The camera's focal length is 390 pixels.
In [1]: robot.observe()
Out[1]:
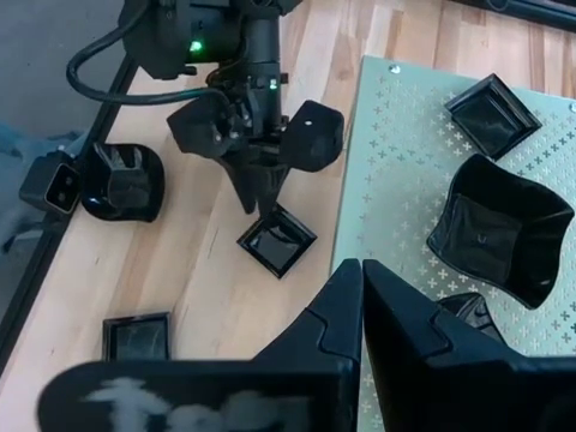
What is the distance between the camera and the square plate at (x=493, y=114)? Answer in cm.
32.6 centimetres.
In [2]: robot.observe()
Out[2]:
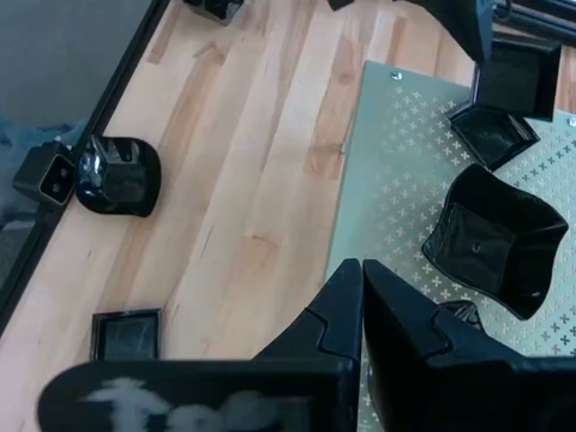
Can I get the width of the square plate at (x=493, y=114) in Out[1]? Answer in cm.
6.1 centimetres.
